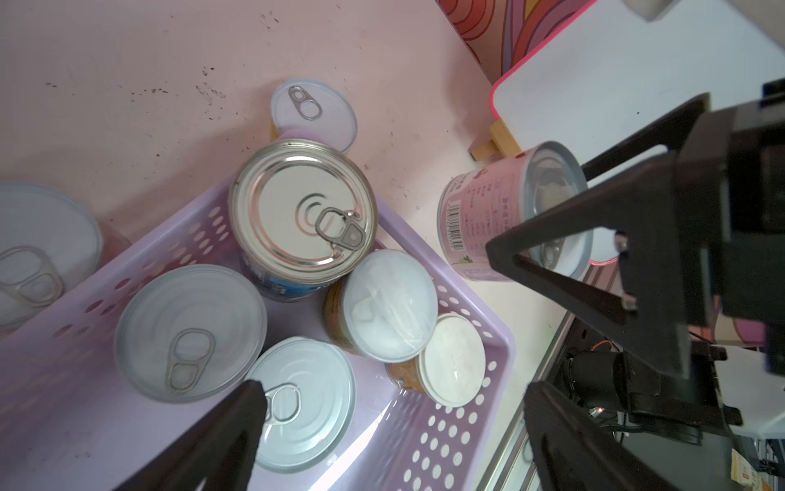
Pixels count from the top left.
The TCP must translate sideways to align with the lilac basket at column 83, row 430, by 19.7 cm left.
The TCP must translate sideways to align with the small tin at column 303, row 213, by 5.4 cm left.
The approach-axis offset between the TCP and the lilac basket at column 83, row 430 is 4.2 cm.
Looking through the camera, the small tin at column 303, row 213 is about 16.4 cm away.
